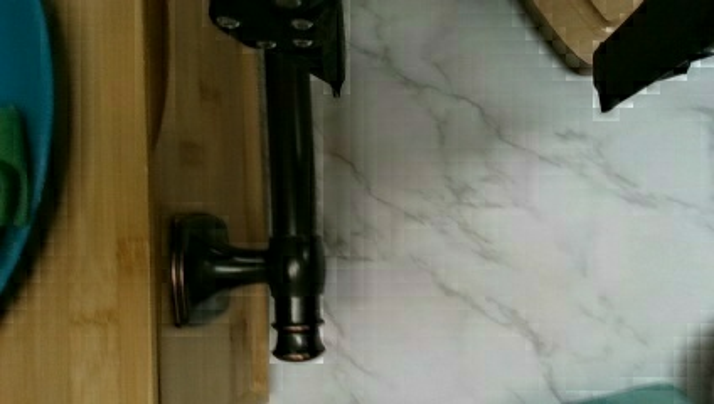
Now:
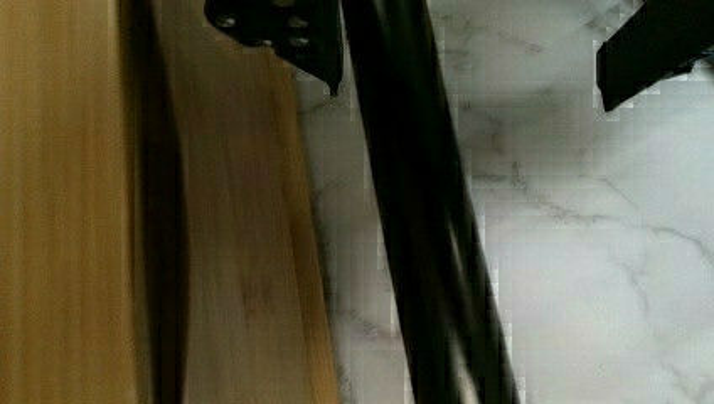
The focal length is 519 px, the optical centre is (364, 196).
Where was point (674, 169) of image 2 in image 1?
[479, 64]
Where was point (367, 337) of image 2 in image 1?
hidden
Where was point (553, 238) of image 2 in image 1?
[400, 98]
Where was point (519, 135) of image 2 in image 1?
[393, 31]
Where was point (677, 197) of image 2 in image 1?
[476, 81]
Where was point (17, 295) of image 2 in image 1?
[100, 55]
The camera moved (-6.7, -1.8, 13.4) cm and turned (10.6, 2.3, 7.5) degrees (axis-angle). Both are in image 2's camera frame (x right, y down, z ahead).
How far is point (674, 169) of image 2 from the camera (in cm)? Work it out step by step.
Same point in image 1: (479, 64)
Lens distortion: small
Without the rotation = (479, 64) rotated by (-10.6, -2.3, -7.5) degrees = (443, 151)
Shift in x = 443 - 674 = -231 px
Pixels from centre = 443 - 364 = 79 px
Depth = (focal length * move right - pixels from centre * move ahead) / shift = (519 * (-6.7) - 79 * 13.4) / (-231) = (-3477.3 - 1058.6) / (-231) = -4535.9 / (-231) = 19.6 cm
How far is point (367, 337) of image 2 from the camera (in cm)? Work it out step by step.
Same point in image 1: hidden, so can't triangulate
Depth by eye: about 20.2 cm
